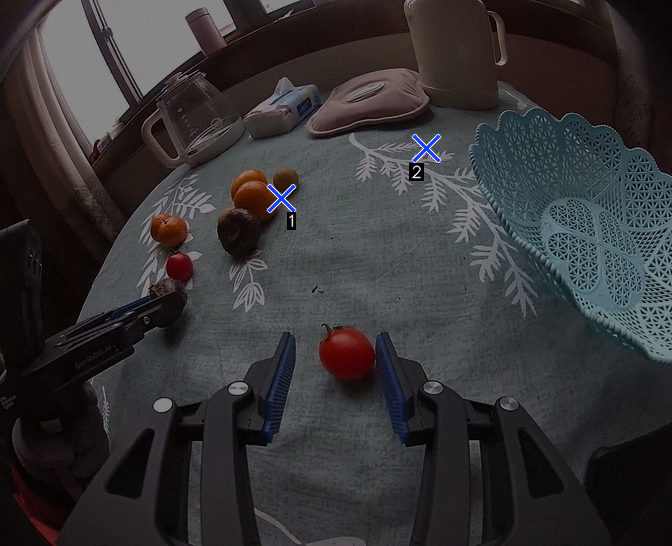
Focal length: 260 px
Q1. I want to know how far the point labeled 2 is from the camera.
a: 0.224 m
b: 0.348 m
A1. a

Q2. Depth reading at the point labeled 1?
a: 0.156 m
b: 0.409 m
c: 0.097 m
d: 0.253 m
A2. d

